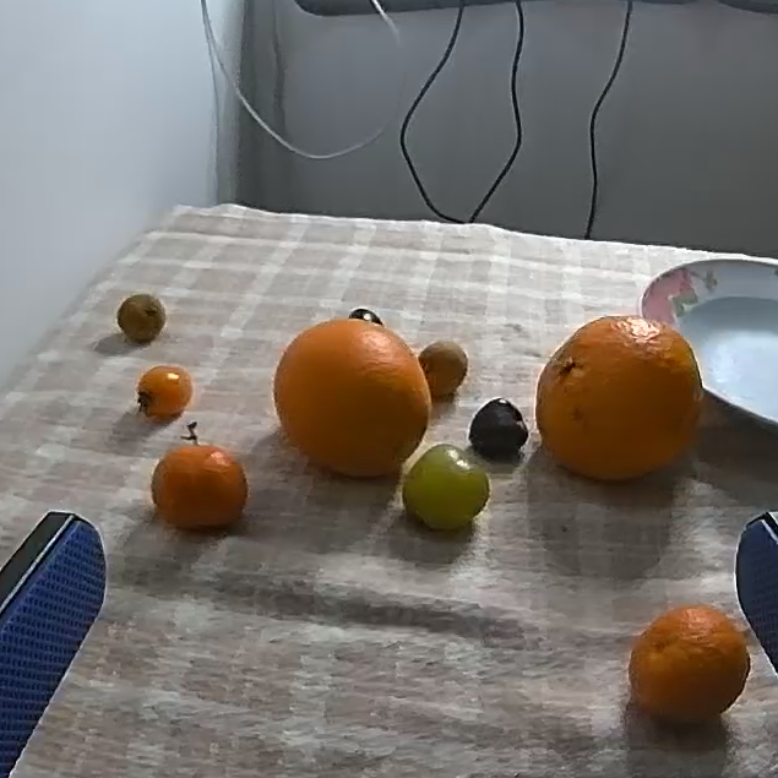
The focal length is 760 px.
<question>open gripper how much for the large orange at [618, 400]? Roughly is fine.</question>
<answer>69mm</answer>
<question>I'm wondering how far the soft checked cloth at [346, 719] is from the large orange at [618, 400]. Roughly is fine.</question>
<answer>162mm</answer>
